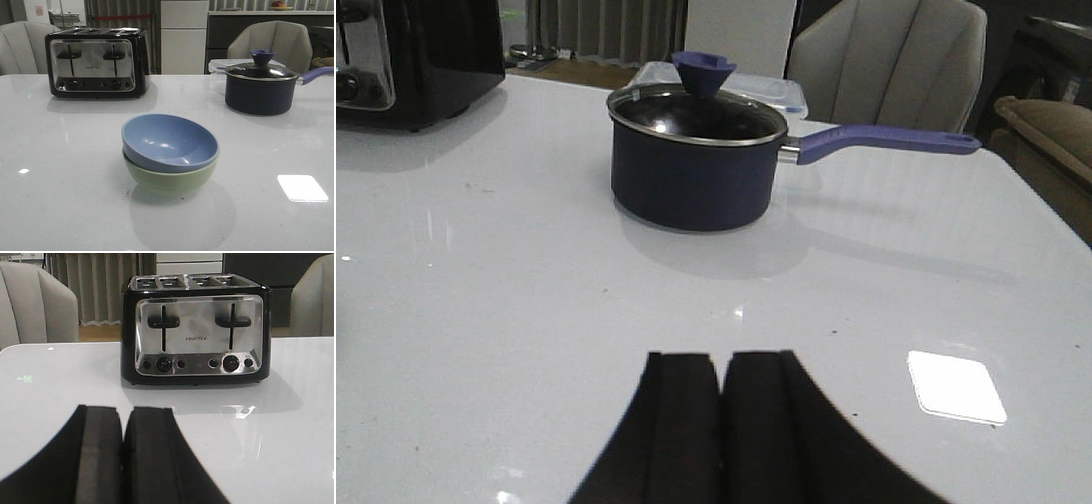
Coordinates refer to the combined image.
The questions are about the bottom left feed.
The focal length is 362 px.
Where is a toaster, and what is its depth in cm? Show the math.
Position in the image: (195, 328)
Endpoints: (121, 329), (269, 329)
Apparent size = 269 − 121 = 148 px
Actual size ≈ 24.9 cm
Distance from the camera = focal length × actual size / apparent size = 362 × 24.9 / 148 = 60.9 cm
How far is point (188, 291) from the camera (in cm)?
60.5
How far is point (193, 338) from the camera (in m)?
0.62
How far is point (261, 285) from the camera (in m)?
0.61
